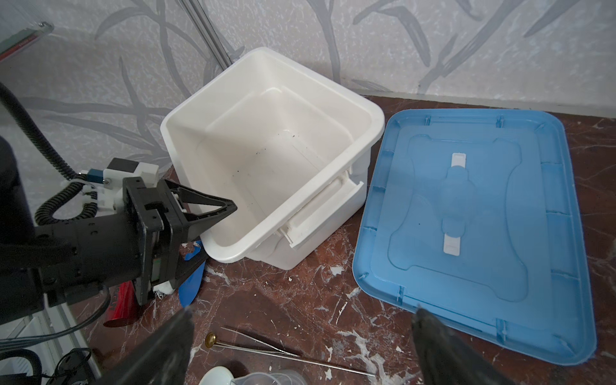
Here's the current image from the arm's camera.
Q1. Seen from the camera, to align the gripper with the blue lid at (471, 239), should I move the blue lid left or right?
A1. left

Q2. Which side of the blue lid is its far side from the gripper, left or right, as the camera sees it?
A2. right

